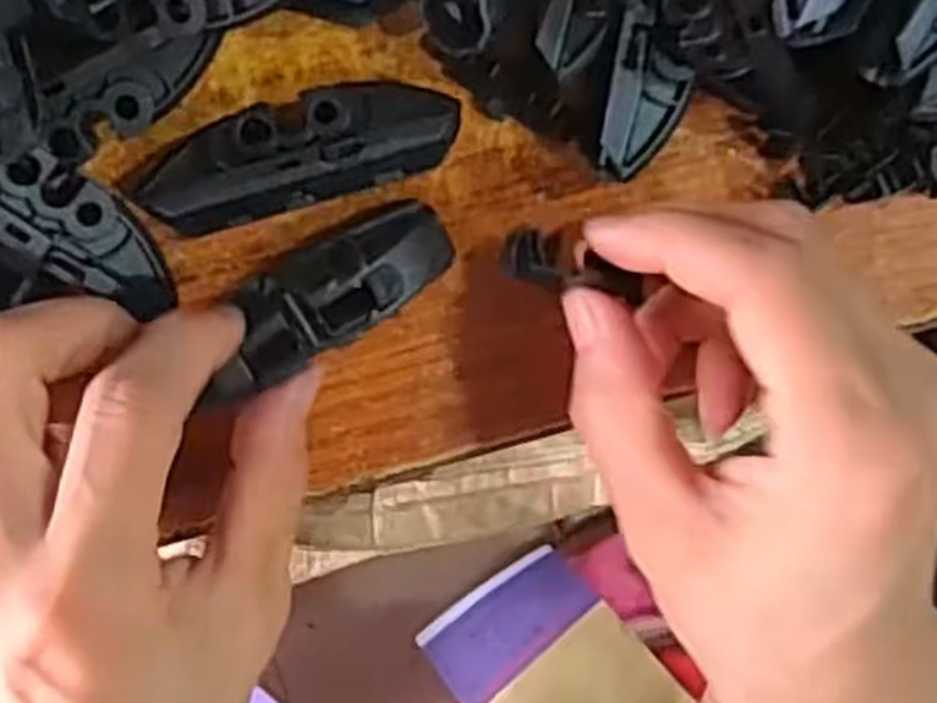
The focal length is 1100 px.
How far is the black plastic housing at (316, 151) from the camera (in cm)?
24.4
